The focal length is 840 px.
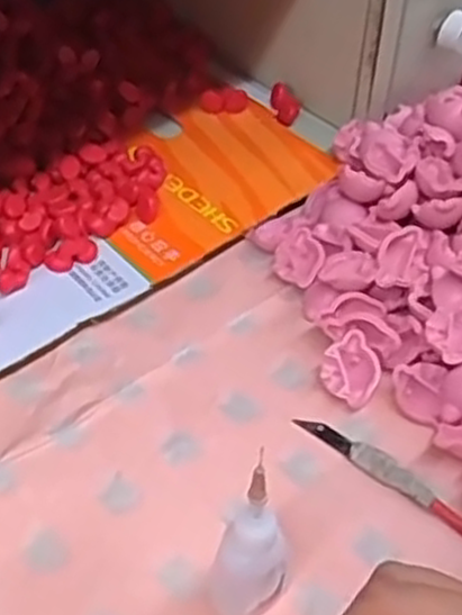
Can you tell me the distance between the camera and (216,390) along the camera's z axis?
43.8 centimetres

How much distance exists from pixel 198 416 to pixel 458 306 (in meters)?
0.140

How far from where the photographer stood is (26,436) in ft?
1.348

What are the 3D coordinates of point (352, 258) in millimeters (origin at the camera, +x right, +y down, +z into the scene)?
(65, -27, 469)

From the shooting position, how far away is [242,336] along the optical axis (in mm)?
464

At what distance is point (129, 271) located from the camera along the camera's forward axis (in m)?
0.473

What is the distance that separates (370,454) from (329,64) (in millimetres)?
279

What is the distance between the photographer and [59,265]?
0.472 m

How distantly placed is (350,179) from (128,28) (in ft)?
0.786

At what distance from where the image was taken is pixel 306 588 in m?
0.375

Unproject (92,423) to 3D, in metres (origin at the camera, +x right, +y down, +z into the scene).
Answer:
(-0.069, 0.057, 0.415)

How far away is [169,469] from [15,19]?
0.386 m

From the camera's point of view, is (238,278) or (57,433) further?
(238,278)

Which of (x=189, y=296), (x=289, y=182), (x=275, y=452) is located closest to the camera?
(x=275, y=452)

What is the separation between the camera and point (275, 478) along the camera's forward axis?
15.87 inches

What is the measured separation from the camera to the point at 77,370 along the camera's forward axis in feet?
1.446

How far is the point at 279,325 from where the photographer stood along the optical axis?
0.472 m

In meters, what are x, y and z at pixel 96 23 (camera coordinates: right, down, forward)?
(-0.102, -0.215, 0.623)

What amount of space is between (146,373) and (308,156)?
19.0cm

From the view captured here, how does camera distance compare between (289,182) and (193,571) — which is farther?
(289,182)

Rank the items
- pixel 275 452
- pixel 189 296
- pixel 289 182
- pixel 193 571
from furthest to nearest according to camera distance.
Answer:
pixel 289 182 > pixel 189 296 > pixel 275 452 > pixel 193 571

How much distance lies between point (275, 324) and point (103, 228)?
114 mm

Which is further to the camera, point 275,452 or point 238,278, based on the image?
point 238,278
